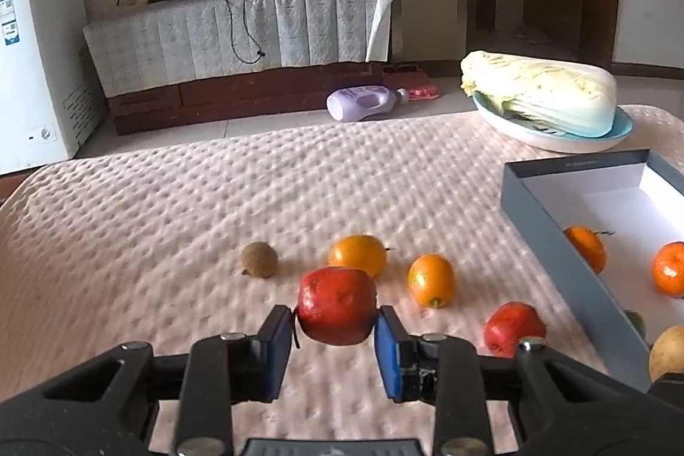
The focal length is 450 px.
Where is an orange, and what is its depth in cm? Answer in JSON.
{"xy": [678, 267], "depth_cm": 23.7}
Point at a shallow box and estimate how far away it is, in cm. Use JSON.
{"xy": [631, 195], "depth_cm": 36.3}
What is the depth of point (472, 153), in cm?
44.8
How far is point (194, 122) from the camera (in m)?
1.75
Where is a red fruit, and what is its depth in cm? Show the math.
Location: (336, 308)
Edges: (297, 306), (376, 306)
Span in pixels = 376 - 297 = 79 px
True span ≈ 2.7 cm
Distance from the camera = focal length · true span / span in pixels = 450 · 2.7 / 79 = 15.4 cm
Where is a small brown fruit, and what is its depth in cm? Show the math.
Location: (260, 262)
Edges: (240, 260), (277, 260)
Span in pixels = 277 - 240 = 37 px
True span ≈ 2.6 cm
Distance from the camera = focal length · true span / span in pixels = 450 · 2.6 / 37 = 31.6 cm
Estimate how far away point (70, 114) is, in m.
1.54
